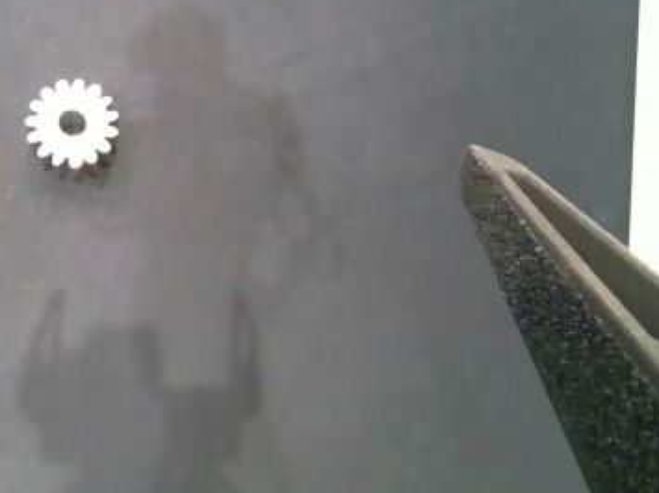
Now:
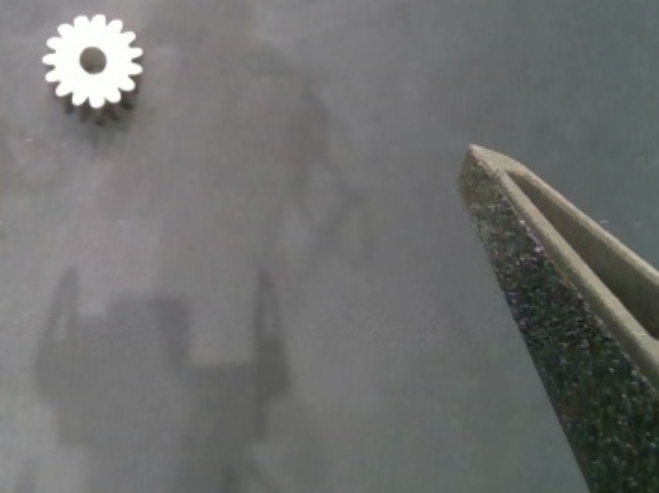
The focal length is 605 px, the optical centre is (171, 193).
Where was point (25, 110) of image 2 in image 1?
[6, 167]
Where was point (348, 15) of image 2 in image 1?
[313, 80]
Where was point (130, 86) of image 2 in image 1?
[107, 147]
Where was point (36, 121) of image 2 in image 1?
[17, 177]
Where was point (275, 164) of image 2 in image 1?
[244, 220]
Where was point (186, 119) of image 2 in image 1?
[160, 177]
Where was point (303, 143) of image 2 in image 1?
[271, 201]
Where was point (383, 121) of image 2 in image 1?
[346, 180]
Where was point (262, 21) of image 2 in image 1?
[233, 84]
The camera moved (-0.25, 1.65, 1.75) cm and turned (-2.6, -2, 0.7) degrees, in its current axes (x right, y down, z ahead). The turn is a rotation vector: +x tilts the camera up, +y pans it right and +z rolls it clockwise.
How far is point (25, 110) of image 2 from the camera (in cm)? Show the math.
Same point in image 1: (6, 167)
Lens distortion: small
Without the rotation = (6, 167) rotated by (2.6, 2, -0.7) degrees = (28, 142)
Parallax in y = 142 - 110 = 32 px
Pixels from centre = 142 - 193 = -51 px
Depth = (focal length * move down - pixels from centre * move ahead) / parallax = (605 * 1.65 - (-51) * 1.75) / 32 = (998.25 - (-89.25)) / 32 = 1087.5 / 32 = 34.0 cm
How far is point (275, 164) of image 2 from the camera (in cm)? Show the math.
Same point in image 1: (244, 220)
Lens distortion: small
Without the rotation = (244, 220) rotated by (2.6, 2, -0.7) degrees = (266, 192)
Parallax in y = 192 - 164 = 28 px
Pixels from centre = 192 - 193 = -1 px
Depth = (focal length * move down - pixels from centre * move ahead) / parallax = (605 * 1.65 - (-1) * 1.75) / 28 = (998.25 - (-1.75)) / 28 = 1000 / 28 = 35.7 cm
